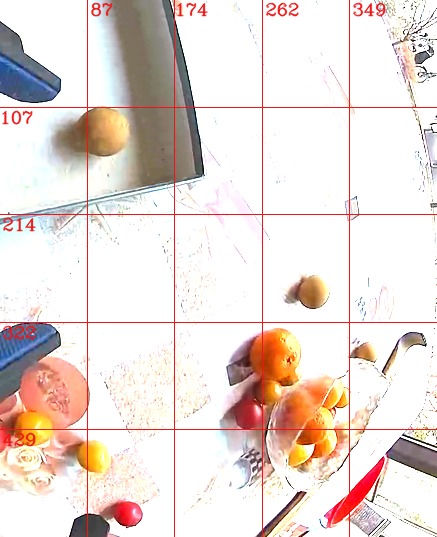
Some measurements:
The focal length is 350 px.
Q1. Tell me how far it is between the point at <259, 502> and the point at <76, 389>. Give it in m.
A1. 0.250

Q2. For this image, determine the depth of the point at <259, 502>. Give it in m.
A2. 0.307

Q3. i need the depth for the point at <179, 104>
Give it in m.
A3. 0.174

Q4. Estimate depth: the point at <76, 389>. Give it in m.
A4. 0.188

